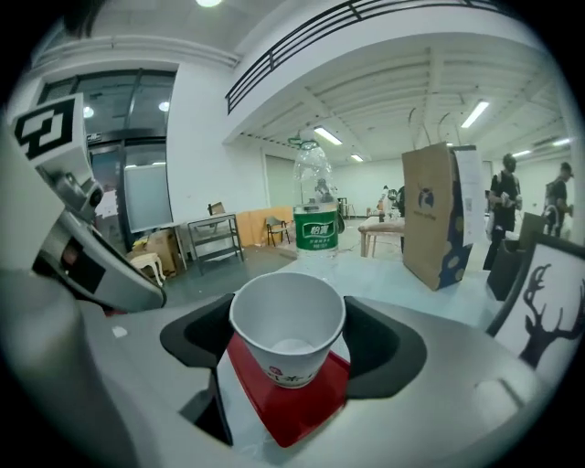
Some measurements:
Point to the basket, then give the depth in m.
Basket not found.
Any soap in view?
No.
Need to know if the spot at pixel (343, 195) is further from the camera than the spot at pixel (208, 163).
Yes.
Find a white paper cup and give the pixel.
(288, 338)
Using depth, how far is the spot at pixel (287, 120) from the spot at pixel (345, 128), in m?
1.37
